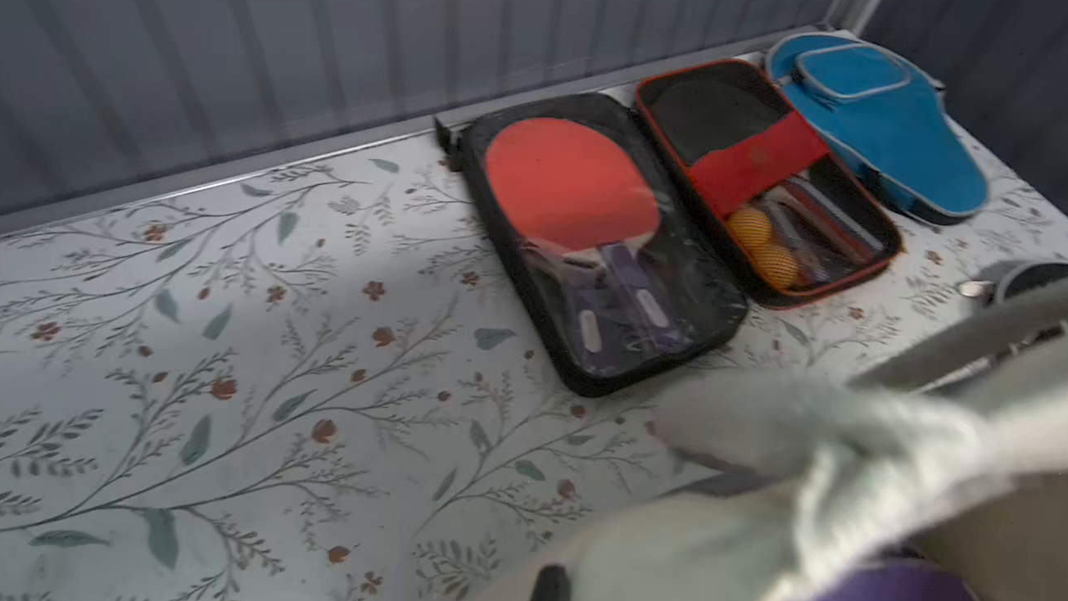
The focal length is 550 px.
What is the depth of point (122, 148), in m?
0.448
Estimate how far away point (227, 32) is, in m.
0.421
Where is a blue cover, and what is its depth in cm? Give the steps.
Pixel: (865, 97)
Edges: (806, 33), (971, 214)
Apparent size = √((971 - 806)² + (214 - 33)²) = 245 px
True size ≈ 28.1 cm
Depth = focal length × true size / apparent size = 550 × 28.1 / 245 = 63.1 cm
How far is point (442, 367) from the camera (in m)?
0.404
